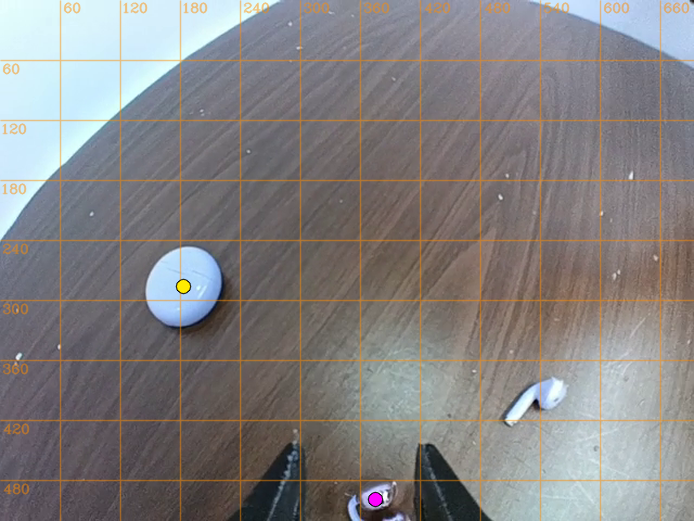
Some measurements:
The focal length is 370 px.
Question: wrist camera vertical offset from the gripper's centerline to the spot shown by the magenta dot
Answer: down by 6.9 cm

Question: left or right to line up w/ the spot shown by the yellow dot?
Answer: left

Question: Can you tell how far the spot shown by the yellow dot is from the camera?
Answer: 19.0 cm

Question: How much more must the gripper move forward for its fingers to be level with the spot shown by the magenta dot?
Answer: 2.7 cm

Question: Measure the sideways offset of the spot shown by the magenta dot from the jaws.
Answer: right by 0.7 cm

